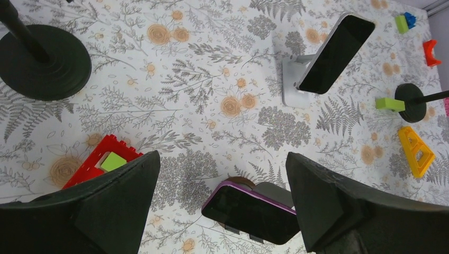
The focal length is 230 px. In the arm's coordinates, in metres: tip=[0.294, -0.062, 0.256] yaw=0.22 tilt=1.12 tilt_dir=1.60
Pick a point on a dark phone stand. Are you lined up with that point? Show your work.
Dark phone stand: pixel (295, 97)
Spot straight below the gripper: (169, 169)
Error right in the image ~ 0.251 m
Error up in the image ~ 0.154 m
Image right, in the arm's axes = (cos(yaw), sin(yaw)) = (cos(0.22), sin(0.22)) = (0.976, 0.218)
Image up, in the arm's axes = (-sin(yaw), cos(yaw)) = (-0.218, 0.976)
Move = error right * image right + error up * image up = 0.251 * (0.976, 0.218) + 0.154 * (-0.218, 0.976) = (0.211, 0.205) m
Goal = tip + move = (0.294, -0.062) + (0.211, 0.205) = (0.505, 0.143) m
Length of the move = sqrt(0.211**2 + 0.205**2) = 0.294 m
Lined up (within 0.02 m)? 0.294 >= 0.02, so no
